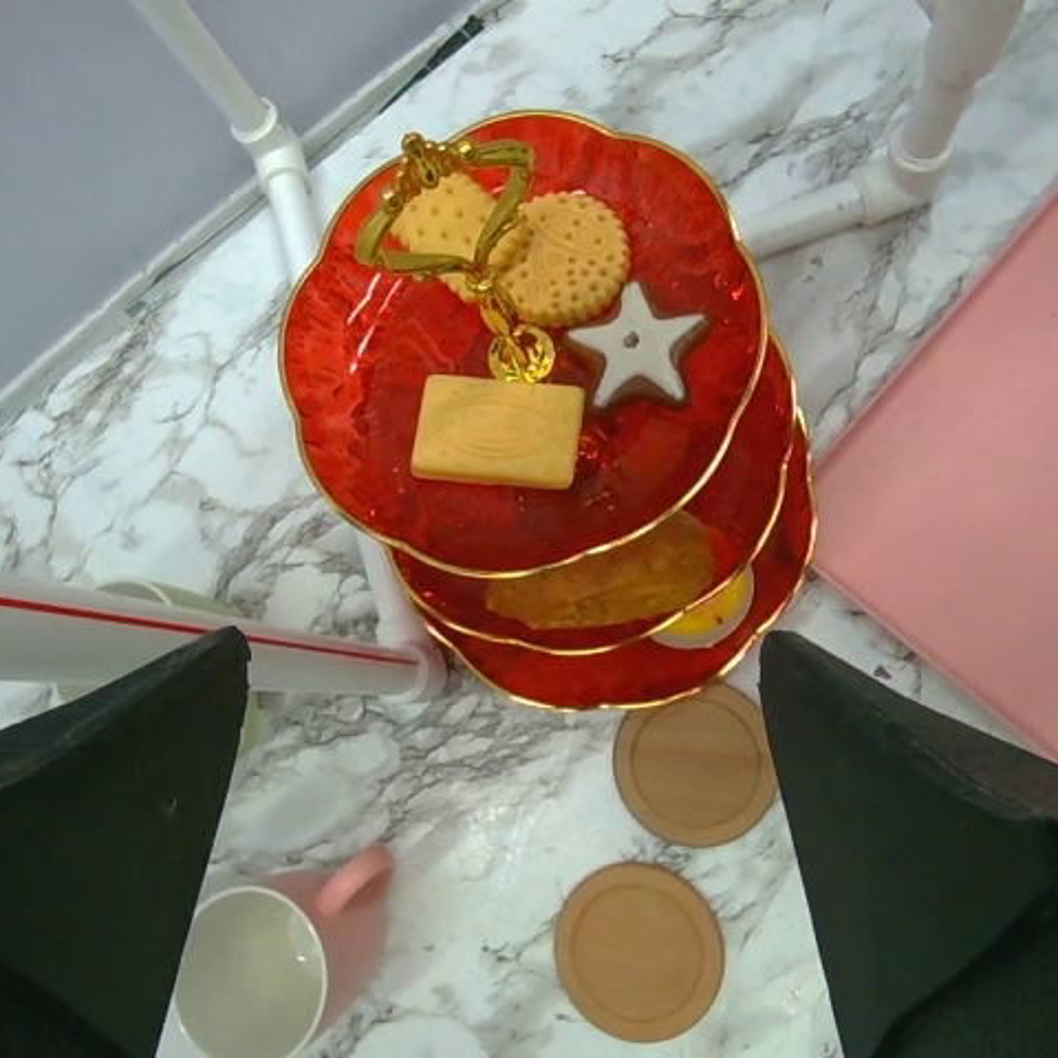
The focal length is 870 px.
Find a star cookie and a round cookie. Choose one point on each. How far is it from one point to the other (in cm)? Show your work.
Star cookie: pixel (638, 347), depth ≈ 28.4 cm
Round cookie: pixel (565, 276), depth ≈ 29.2 cm
Difference in the image plane ≈ 3.5 cm
Depth difference = 29.2 - 28.4 = 0.8 cm
Distance = √(difference in the image plane² + depth difference²) = √(3.5² + 0.8²) = 3.6 cm
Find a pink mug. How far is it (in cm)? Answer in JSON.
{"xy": [281, 957], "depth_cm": 48.4}
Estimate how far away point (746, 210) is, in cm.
52.7
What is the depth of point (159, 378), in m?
0.599
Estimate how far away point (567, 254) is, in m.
0.293
